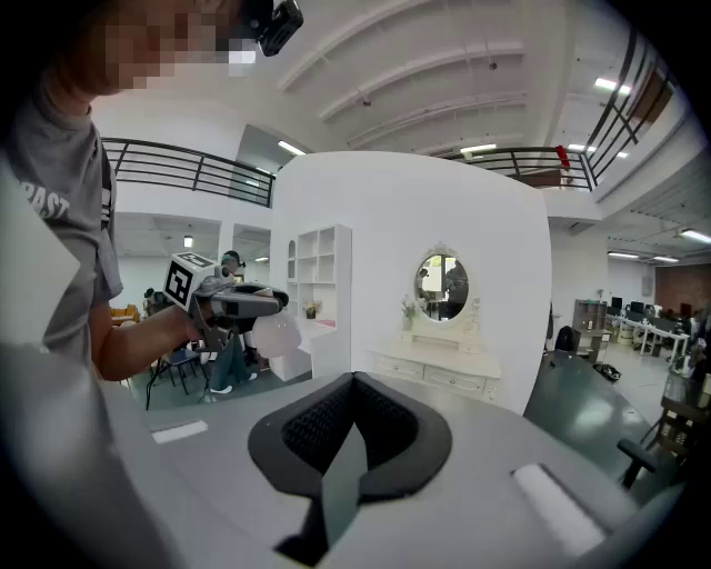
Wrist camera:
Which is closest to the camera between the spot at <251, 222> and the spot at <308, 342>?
the spot at <308, 342>
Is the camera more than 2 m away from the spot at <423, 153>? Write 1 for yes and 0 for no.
1
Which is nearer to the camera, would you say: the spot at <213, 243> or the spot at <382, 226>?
the spot at <382, 226>
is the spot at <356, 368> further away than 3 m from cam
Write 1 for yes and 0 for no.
0
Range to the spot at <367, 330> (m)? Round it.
1.8 m
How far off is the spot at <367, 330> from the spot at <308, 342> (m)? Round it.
0.7 m
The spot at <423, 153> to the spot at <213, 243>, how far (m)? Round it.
5.8 m
